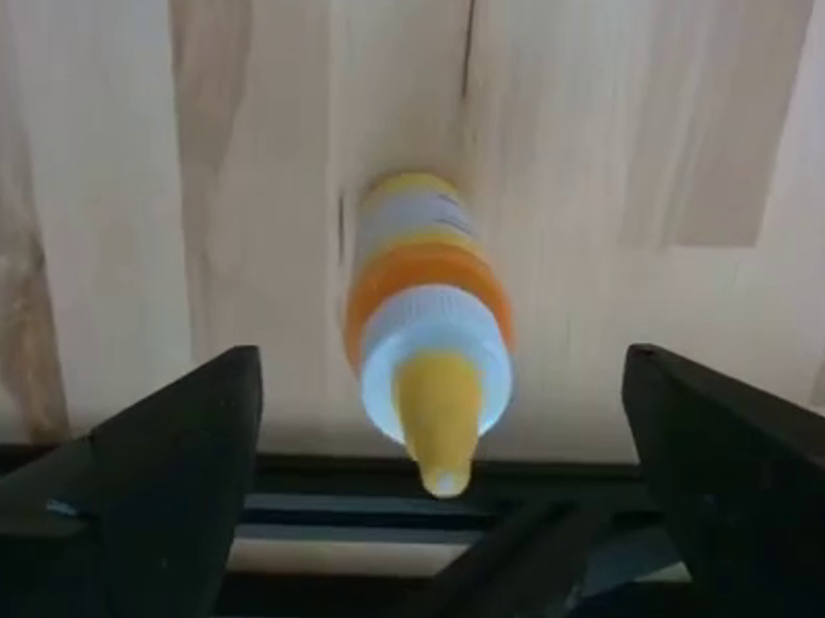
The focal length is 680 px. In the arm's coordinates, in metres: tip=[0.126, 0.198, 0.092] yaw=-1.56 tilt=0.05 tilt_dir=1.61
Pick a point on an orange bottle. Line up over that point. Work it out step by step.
Orange bottle: at (424, 321)
Going straight down, the gripper lands at: (458, 350)
Error right in the picture: about -0.006 m
Error up in the picture: about 0.004 m
Picture right, in the arm's axes = (cos(yaw), sin(yaw)) = (cos(-1.56), sin(-1.56)) = (0.011, -1.000)
Picture up, in the arm's axes = (-sin(yaw), cos(yaw)) = (1.000, 0.011)
Move = error right * picture right + error up * picture up = -0.006 * (0.011, -1.000) + 0.004 * (1.000, 0.011) = (0.004, 0.006) m
New position = tip + move = (0.126, 0.198) + (0.004, 0.006) = (0.130, 0.204) m
Distance to move = sqrt(0.004^2 + 0.006^2) = 0.007 m
Lined up to begin with (within 0.02 m)? 0.007 < 0.02, so yes
